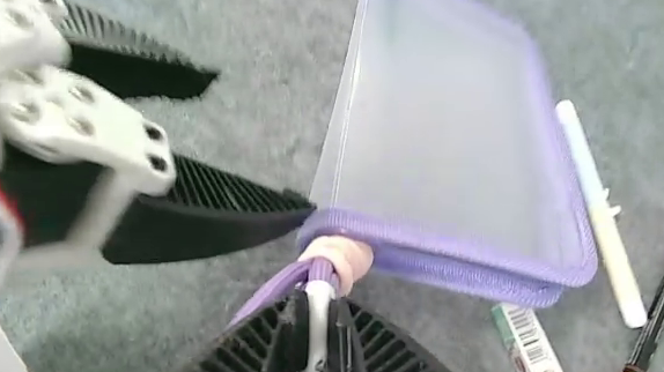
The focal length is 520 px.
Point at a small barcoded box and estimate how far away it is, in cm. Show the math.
Pixel: (532, 355)
Edge pixels: (513, 366), (551, 349)
Apparent size = sqrt((551 - 513)^2 + (366 - 349)^2) = 42 px
Real size ≈ 2.1 cm
Depth = focal length * real size / apparent size = 520 * 2.1 / 42 = 26.0 cm
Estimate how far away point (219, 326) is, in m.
0.264
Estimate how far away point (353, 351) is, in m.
0.108
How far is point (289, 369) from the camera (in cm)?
11.6
